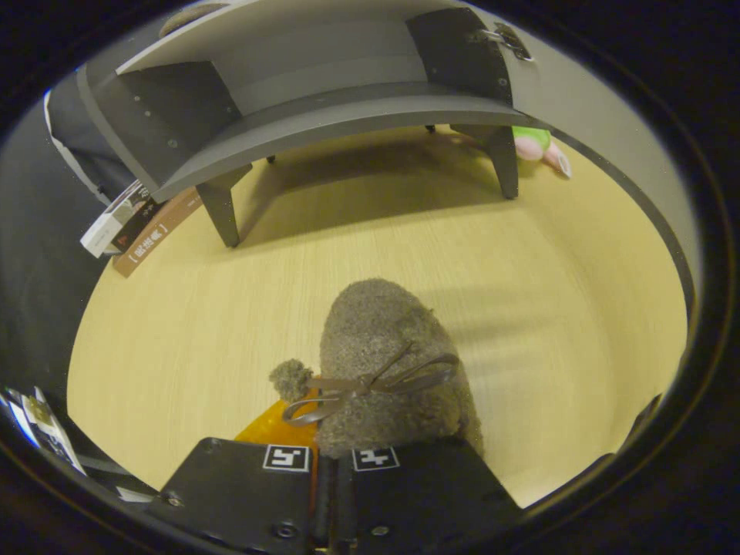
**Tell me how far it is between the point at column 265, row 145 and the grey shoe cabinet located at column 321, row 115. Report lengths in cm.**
6.6 cm

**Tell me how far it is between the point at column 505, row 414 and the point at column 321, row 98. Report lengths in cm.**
42.0 cm

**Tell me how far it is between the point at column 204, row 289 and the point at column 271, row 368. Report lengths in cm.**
14.9 cm

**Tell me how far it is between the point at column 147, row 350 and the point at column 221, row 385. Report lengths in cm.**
13.7 cm

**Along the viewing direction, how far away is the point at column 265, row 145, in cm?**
16.0 cm

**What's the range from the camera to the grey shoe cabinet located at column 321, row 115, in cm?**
18.0 cm

